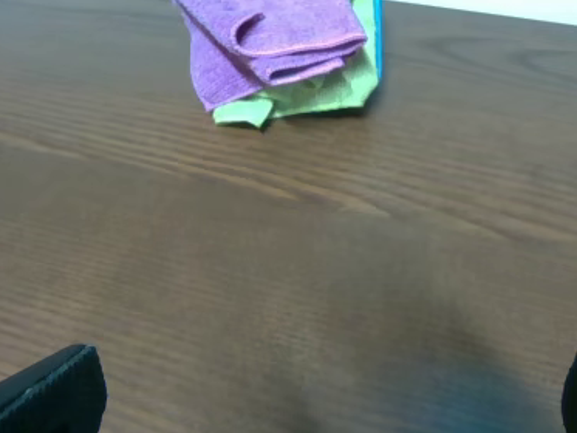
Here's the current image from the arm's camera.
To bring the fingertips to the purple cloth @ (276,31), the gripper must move 3.6 cm left, 2.3 cm up and 27.8 cm forward.
